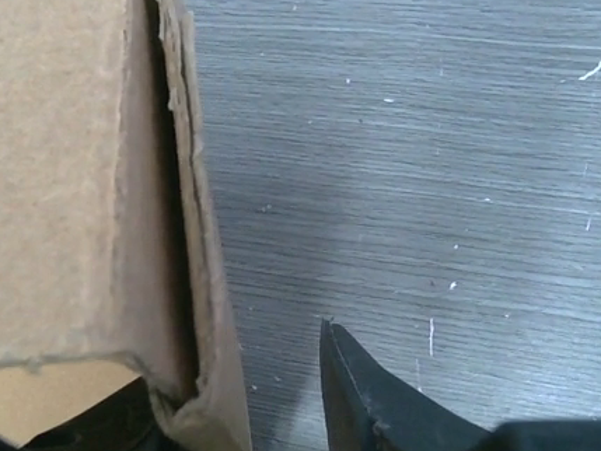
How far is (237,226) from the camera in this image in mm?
268

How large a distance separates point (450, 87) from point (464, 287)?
9.2 cm

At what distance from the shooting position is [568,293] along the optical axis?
0.794 ft

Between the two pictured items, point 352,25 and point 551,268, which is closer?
point 551,268

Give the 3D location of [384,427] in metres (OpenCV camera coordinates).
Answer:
(0.012, 0.029, 0.077)

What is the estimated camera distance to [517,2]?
26.1 centimetres

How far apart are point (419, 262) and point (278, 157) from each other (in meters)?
0.084

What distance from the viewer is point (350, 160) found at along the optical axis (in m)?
0.264

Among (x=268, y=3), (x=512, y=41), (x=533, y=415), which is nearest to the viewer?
(x=533, y=415)

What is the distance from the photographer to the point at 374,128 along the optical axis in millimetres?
264

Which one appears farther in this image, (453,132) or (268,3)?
(268,3)

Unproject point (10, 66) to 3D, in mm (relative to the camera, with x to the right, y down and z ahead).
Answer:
(-43, -24, 82)

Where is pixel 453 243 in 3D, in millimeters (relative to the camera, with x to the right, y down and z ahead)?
(69, 8, 252)

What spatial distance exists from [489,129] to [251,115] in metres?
0.112

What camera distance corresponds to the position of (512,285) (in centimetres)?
24.6

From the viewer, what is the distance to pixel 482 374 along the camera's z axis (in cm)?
24.3

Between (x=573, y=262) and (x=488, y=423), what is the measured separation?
8.0 cm

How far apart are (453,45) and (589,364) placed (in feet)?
0.508

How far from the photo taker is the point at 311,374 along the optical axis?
0.833 feet

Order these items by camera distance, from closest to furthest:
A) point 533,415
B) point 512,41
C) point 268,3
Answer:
point 533,415
point 512,41
point 268,3

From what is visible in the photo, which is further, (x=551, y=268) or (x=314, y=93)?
(x=314, y=93)

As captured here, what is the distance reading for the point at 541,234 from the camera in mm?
247

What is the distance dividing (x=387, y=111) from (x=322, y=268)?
79 mm
